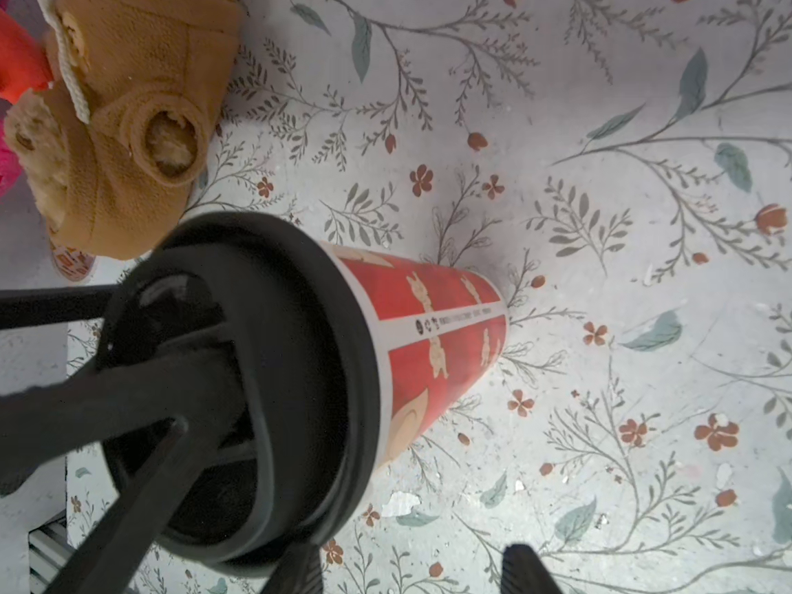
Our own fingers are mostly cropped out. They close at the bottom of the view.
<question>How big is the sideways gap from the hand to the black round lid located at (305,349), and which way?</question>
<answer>Left 2.5 centimeters</answer>
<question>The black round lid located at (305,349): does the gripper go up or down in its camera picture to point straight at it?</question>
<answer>Up</answer>
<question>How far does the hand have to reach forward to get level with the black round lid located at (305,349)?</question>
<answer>Approximately 2.9 centimeters</answer>
